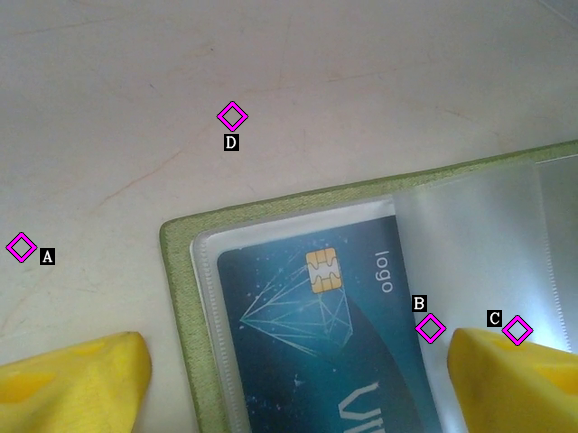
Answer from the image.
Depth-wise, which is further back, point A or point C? Point C.
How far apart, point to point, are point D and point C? 11.0 centimetres.
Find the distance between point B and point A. 11.2 centimetres.
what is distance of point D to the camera 10.3 centimetres.
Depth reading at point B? 10.2 centimetres.
